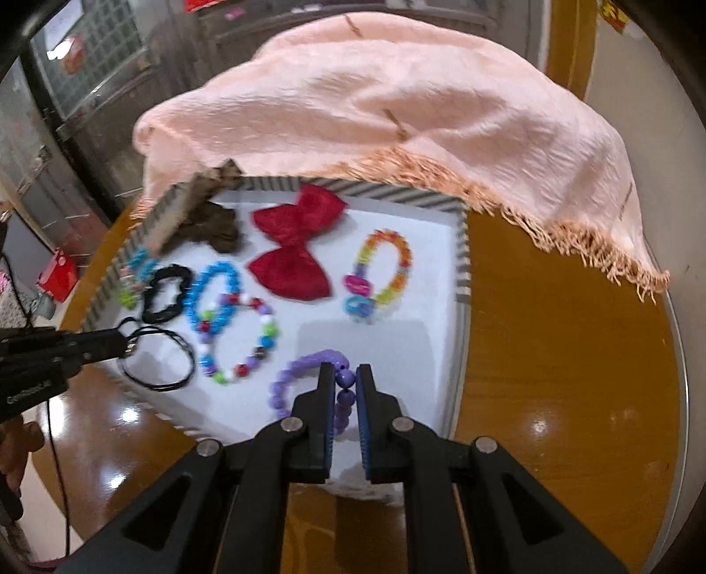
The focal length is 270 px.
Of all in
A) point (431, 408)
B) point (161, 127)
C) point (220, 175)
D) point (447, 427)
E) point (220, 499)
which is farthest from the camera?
point (161, 127)

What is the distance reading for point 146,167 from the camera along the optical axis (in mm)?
277

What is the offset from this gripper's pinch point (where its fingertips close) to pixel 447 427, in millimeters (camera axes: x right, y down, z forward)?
(56, 30, -4)

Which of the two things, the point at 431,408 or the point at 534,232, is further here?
the point at 534,232

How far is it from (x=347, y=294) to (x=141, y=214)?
1.144 ft

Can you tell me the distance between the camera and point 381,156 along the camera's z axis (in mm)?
282

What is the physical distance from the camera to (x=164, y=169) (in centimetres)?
28.8

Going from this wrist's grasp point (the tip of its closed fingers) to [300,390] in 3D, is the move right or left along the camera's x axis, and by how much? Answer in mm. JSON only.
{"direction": "left", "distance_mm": 29}

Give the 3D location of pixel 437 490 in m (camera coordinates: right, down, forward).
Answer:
(0.023, 0.044, 0.049)

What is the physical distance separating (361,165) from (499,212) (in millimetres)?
163

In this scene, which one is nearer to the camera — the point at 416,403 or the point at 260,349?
the point at 416,403

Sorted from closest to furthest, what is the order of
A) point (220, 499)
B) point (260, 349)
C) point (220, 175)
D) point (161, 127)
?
point (220, 499)
point (260, 349)
point (220, 175)
point (161, 127)

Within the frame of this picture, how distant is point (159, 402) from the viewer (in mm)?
173

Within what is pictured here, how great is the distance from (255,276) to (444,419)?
0.17 metres

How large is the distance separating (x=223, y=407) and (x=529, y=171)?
13.75 inches

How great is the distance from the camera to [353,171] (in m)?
0.28

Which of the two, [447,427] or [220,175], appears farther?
[220,175]

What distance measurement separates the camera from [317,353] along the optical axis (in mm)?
179

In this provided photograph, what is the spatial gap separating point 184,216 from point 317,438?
245 millimetres

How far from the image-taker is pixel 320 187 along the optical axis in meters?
0.23

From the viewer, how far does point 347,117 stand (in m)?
0.26

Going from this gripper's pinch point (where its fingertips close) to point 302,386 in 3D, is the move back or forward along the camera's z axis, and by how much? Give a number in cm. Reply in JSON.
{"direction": "forward", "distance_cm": 4.5}

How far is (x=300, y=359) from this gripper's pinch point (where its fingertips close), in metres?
0.06

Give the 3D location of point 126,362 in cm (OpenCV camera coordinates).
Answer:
(-20.5, 5.8, 19.2)

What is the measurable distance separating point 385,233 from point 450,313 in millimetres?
88

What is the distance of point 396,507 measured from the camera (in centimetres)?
12.8

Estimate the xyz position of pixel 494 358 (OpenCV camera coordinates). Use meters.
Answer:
(0.110, 0.041, 0.169)
